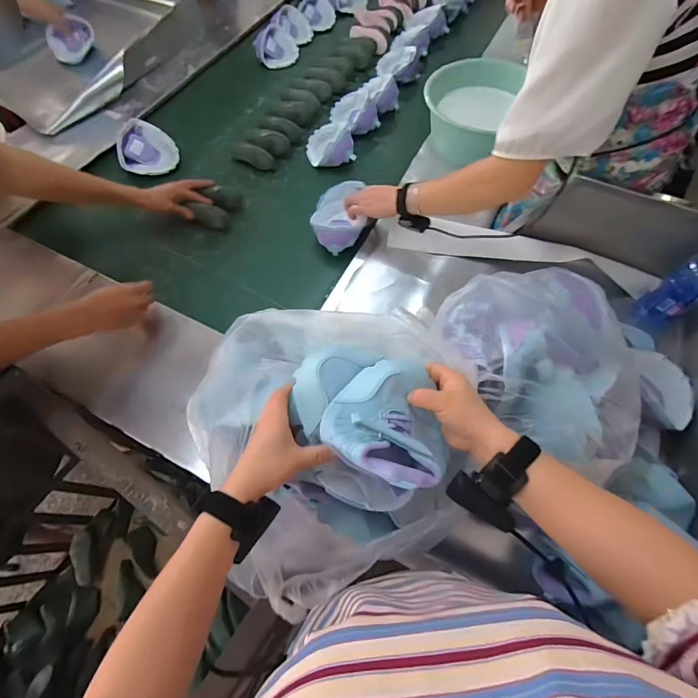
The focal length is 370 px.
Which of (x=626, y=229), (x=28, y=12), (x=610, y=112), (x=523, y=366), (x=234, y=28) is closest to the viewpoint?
(x=523, y=366)

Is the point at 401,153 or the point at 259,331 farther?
the point at 401,153

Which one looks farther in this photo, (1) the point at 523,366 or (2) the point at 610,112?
(2) the point at 610,112

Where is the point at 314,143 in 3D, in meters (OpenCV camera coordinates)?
(-0.096, -0.574, 1.031)

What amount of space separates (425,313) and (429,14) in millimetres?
1305

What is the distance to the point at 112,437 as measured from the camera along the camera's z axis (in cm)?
60.5

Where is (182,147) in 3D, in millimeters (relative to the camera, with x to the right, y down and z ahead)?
(-464, -564, 1032)

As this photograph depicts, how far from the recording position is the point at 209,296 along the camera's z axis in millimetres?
811

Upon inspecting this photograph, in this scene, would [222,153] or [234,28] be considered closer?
[222,153]

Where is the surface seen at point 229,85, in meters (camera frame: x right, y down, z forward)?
(-0.389, -0.855, 1.201)

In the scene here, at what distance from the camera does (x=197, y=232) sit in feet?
2.92

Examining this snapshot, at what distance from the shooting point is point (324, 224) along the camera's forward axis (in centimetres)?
85.4

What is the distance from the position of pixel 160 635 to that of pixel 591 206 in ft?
2.87

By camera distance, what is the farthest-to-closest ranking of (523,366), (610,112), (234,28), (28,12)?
1. (234,28)
2. (28,12)
3. (610,112)
4. (523,366)

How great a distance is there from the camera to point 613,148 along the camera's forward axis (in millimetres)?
662

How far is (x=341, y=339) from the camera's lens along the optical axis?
19.93 inches

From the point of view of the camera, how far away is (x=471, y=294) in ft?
1.88

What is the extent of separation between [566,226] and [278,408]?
26.43 inches

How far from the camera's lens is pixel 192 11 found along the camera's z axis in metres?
1.23

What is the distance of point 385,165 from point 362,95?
9.55 inches

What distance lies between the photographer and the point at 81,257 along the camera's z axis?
97.8 centimetres

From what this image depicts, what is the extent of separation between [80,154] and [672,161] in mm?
1394

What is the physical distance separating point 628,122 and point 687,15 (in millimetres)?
154
